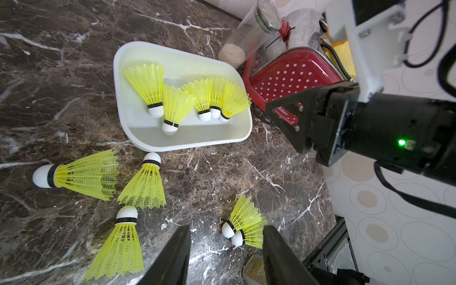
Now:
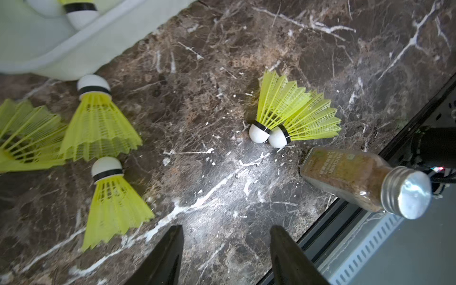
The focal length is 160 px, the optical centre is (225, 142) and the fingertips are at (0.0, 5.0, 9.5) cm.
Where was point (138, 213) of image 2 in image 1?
[139, 261]
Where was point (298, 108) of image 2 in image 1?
[254, 223]
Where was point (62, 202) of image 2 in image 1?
[69, 229]
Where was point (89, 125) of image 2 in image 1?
[144, 184]
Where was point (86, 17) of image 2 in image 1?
[171, 129]
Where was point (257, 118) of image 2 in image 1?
[230, 219]
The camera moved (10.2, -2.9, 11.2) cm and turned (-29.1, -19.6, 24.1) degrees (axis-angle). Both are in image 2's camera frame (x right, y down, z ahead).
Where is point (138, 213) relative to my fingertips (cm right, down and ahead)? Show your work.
Same point in image 1: (139, 261)
Lens distortion: small
With the camera's turn undone = (139, 261) rotated by (29.1, 19.6, -24.1) degrees = (236, 168)
Parallax in x = 236 - 138 = 98 px
Pixels from centre = 236 - 225 = 11 px
Depth = (focal length * move right - pixels from centre * move ahead) / parallax = (160 * 10.2 - 11 * 11.2) / 98 = (1632 - 123.2) / 98 = 1508.8 / 98 = 15.4 cm
Right of the camera: about -8.4 cm
Down from the camera: about 6.4 cm
From the fingertips = (right, down, depth) - fingertips = (-8.4, 6.4, 15.4) - (0.0, 5.0, 9.5) = (-8.4, 1.4, 5.9) cm
If I closed now, would that point be between the fingertips? no
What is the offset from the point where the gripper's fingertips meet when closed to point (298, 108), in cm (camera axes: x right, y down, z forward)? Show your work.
Same point in image 1: (254, 223)
Lens distortion: small, but non-square pixels can throw off triangulation
Estimated depth: about 19.1 cm
Right of the camera: about 8.7 cm
Down from the camera: about -3.8 cm
From the fingertips = (right, down, depth) - fingertips = (8.7, -3.8, 19.1) - (0.0, 5.0, 9.5) = (8.7, -8.8, 9.6) cm
If I closed now, would that point be between the fingertips? no
